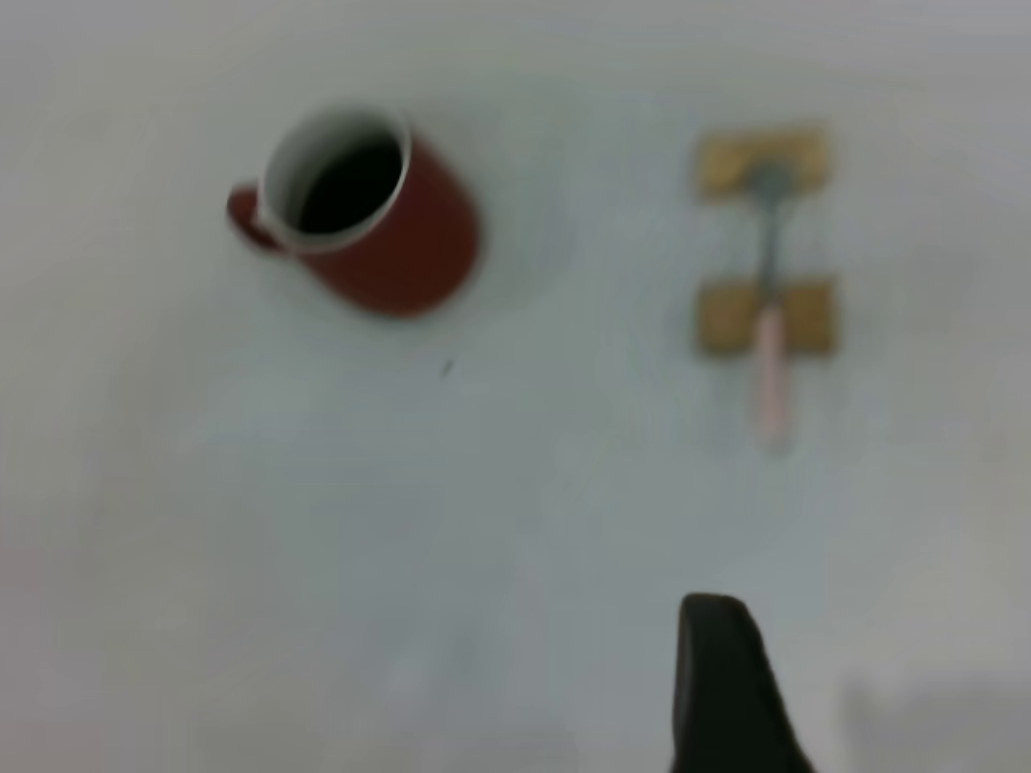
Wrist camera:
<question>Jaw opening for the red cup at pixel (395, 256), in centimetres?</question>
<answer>11.3 centimetres.</answer>
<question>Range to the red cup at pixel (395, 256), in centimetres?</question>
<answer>47.1 centimetres.</answer>
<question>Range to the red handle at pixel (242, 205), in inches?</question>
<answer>21.1 inches.</answer>
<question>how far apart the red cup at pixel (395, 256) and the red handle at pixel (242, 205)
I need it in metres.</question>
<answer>0.117 metres.</answer>
